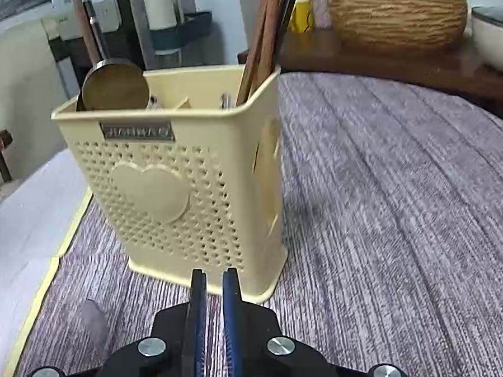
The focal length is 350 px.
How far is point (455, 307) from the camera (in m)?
0.195
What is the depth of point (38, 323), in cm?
26.1
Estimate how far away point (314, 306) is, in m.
0.232
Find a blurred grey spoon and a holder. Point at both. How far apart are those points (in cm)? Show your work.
Blurred grey spoon: at (94, 322), depth ~ 25.5 cm
Holder: at (177, 177), depth ~ 19.5 cm
Offset in the image plane ~ 13.8 cm
Depth offset = 25.5 - 19.5 = 6.0 cm
Total distance = sqrt(offset in the image plane**2 + depth offset**2) = sqrt(13.8**2 + 6.0**2) = 15.0 cm
